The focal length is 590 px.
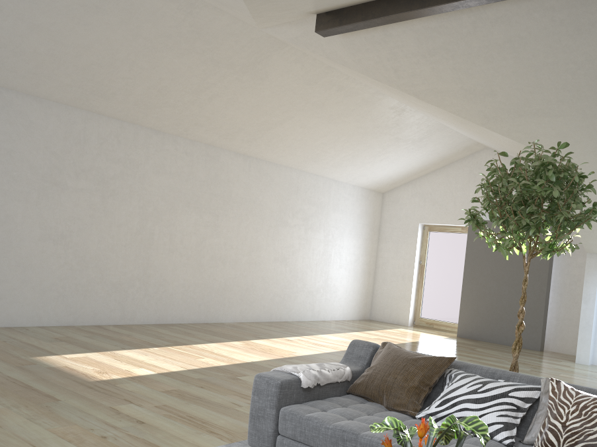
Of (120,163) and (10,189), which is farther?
(120,163)

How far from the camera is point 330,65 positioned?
7.57 metres

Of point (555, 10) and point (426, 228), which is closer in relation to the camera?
point (555, 10)

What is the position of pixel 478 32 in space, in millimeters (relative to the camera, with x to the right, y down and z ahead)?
(1693, -1802, 5535)

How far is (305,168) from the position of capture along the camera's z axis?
10.8m

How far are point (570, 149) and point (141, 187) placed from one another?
18.5 ft

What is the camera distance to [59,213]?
25.1 feet

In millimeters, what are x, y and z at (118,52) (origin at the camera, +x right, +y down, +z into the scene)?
(-1978, -1886, 6858)

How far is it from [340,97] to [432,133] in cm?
238

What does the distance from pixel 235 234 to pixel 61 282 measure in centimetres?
289

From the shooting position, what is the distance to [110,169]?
26.7 feet

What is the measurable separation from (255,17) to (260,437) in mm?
4144

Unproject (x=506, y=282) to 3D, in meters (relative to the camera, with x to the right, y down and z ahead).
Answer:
(3.74, 1.05, 10.27)

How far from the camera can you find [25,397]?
424 cm

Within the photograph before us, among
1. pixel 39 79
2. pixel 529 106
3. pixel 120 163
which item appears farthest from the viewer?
pixel 120 163

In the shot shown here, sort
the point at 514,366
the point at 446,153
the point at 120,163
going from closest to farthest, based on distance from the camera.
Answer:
1. the point at 514,366
2. the point at 120,163
3. the point at 446,153

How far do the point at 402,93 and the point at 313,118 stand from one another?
2.23 meters

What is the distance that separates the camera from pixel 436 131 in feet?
33.2

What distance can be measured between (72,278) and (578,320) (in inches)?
313

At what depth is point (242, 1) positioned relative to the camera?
190 inches

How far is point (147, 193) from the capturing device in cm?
855

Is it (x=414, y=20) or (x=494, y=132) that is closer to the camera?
(x=414, y=20)

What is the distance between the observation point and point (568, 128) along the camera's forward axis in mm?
6273
